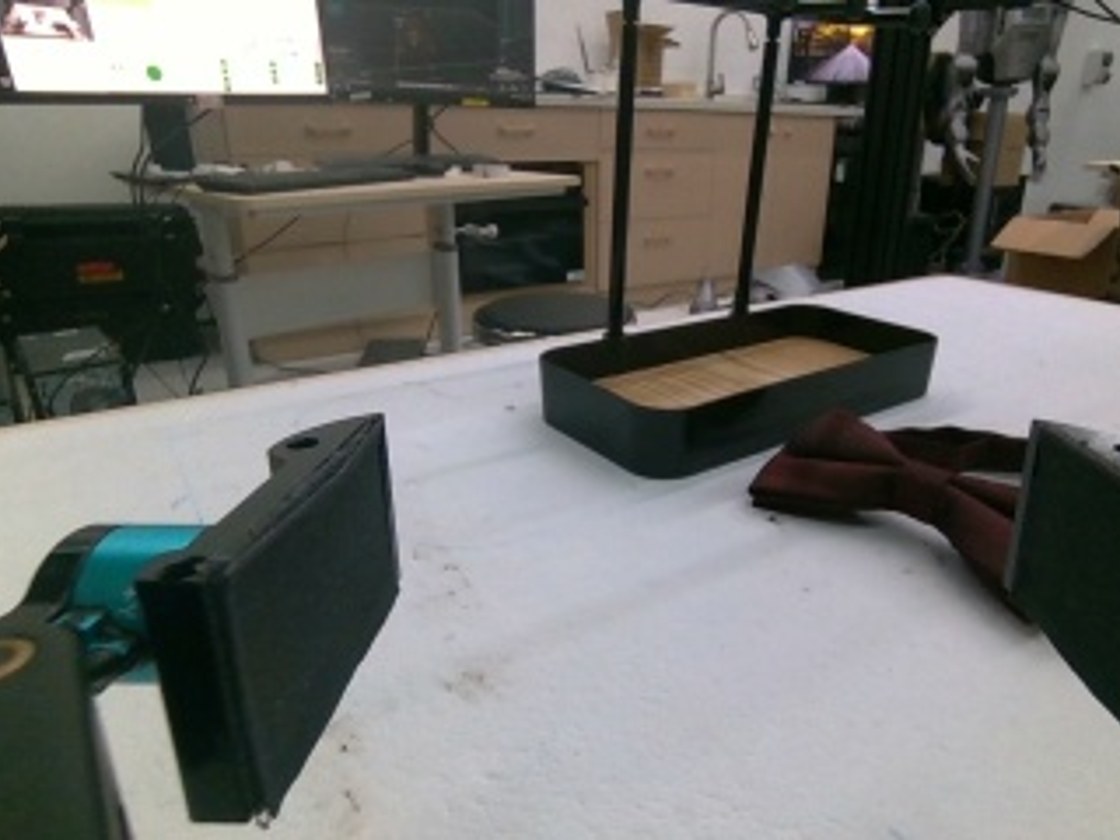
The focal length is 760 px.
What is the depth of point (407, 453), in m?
0.32
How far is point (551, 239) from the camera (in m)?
2.98
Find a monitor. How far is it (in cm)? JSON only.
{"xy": [71, 50], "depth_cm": 128.6}
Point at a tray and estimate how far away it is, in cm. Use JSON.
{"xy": [701, 365], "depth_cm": 41.0}
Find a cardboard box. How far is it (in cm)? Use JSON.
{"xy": [1104, 253], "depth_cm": 205.4}
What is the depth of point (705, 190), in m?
3.23
